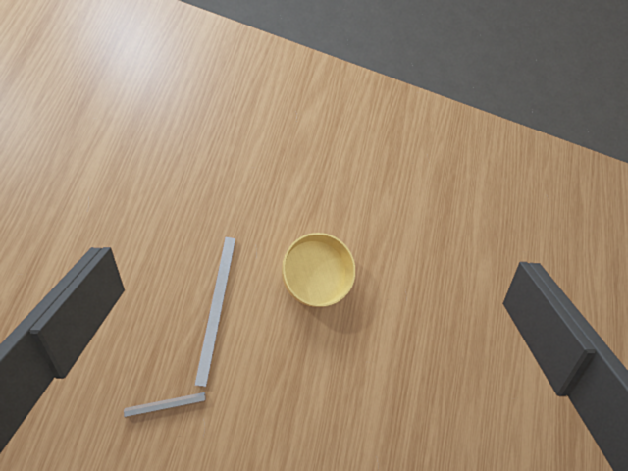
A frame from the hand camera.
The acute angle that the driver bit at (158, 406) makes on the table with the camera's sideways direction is 9°.
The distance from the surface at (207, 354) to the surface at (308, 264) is 5.0 in.
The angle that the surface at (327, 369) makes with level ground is 0°.
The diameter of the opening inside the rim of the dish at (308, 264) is 2.7 in.
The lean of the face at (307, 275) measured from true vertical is 90°.
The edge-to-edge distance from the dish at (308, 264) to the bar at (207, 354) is 2.0 in.
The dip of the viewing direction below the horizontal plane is 72°.
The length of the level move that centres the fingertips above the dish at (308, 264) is 2.8 in.
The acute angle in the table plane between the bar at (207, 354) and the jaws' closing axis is 84°.
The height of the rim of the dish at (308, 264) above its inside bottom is 0.9 in.
